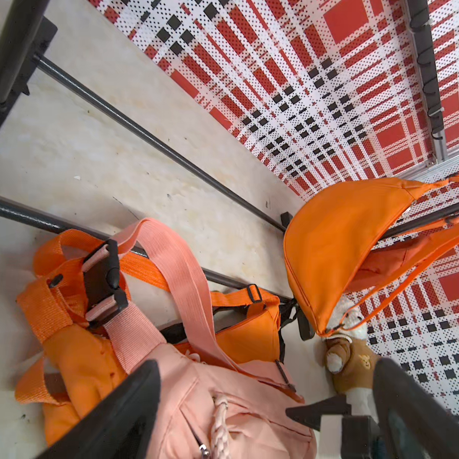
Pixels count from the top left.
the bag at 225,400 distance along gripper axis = 3 inches.
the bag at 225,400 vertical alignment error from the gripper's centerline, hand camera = Down by 6 inches.
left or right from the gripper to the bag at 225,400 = Left.
